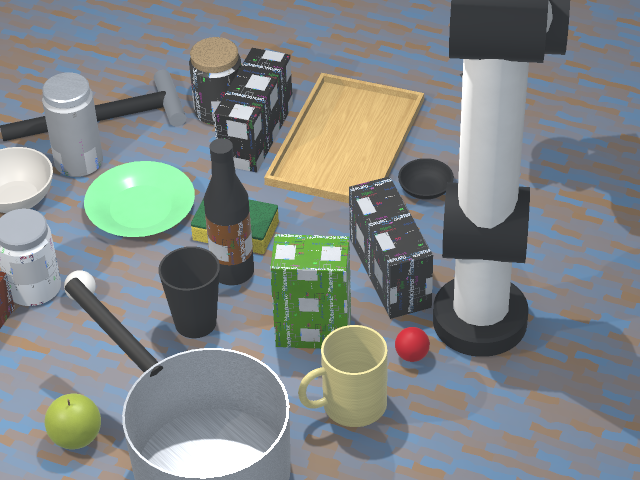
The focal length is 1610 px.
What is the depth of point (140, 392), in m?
1.979
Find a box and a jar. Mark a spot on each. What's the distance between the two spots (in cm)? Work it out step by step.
Box: pixel (390, 247), depth ≈ 213.3 cm
Jar: pixel (28, 257), depth ≈ 214.6 cm
Gap across the image ≈ 48.1 cm
Depth gap = 214.6 - 213.3 = 1.3 cm
Total distance = √(gap across the image² + depth gap²) = √(48.1² + 1.3²) = 48.1 cm
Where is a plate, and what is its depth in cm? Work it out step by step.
Pixel: (139, 199)
Opposite edges: (84, 199), (193, 199)
Span in the image = 193 - 84 = 109 px
Real span ≈ 15.8 cm
Depth = focal length × real span / span in the image = 1610 × 15.8 / 109 = 233.4 cm
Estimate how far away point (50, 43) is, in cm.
263.4
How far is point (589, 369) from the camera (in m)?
2.109
